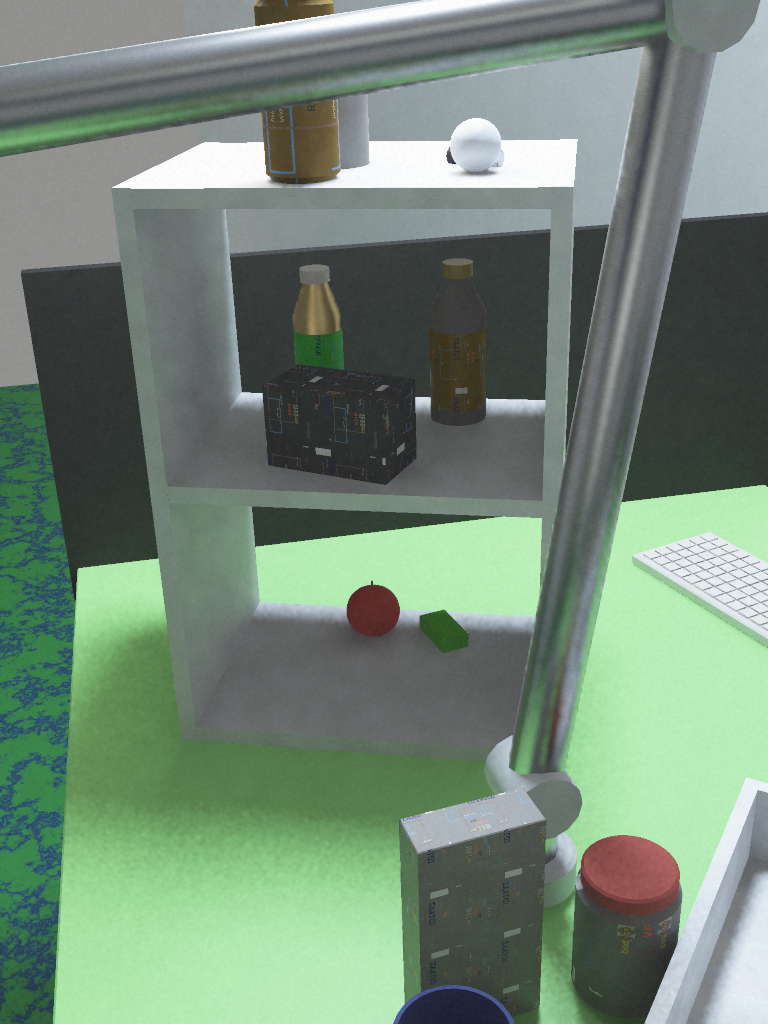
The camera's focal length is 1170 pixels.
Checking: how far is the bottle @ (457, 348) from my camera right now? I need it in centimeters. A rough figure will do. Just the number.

115

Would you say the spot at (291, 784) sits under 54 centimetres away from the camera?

No.

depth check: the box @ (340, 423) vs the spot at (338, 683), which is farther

spot at (338, 683)

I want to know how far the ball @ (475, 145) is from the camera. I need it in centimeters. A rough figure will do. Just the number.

95

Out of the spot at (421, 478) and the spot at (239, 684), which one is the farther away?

spot at (239, 684)

